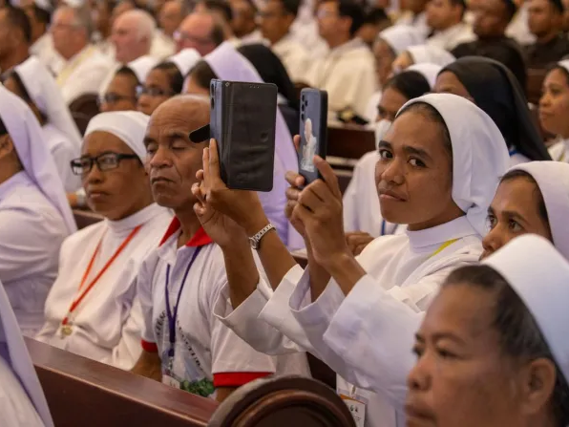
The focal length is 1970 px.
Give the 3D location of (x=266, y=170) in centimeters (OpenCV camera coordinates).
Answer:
(-5, -11, 519)

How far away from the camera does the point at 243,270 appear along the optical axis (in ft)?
19.3

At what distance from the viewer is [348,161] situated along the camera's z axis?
14.7 metres

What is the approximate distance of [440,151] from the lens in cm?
581

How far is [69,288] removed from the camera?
29.6ft

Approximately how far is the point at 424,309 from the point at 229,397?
1.18m

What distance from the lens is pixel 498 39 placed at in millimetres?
15904

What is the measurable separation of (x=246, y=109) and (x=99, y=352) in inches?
133

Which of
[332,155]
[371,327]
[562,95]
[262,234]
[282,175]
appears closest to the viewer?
[371,327]

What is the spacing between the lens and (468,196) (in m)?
5.82

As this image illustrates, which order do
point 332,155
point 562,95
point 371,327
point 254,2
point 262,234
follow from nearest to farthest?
point 371,327
point 262,234
point 562,95
point 332,155
point 254,2

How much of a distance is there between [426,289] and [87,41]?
58.3 feet

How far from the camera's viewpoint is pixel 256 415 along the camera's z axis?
4.17 meters

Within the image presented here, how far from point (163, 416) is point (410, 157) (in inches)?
46.0

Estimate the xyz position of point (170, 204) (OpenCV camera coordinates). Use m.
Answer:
(-0.42, -0.03, 7.20)

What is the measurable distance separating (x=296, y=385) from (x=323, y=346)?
3.09 ft

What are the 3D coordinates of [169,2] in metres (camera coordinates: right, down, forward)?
(-1.50, -2.75, 25.65)

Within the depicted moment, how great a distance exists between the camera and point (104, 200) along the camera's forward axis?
8.86 m

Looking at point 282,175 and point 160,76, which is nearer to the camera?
point 282,175

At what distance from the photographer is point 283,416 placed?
168 inches

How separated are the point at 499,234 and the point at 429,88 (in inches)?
227

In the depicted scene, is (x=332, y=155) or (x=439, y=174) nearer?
(x=439, y=174)

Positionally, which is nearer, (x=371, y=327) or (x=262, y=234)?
(x=371, y=327)
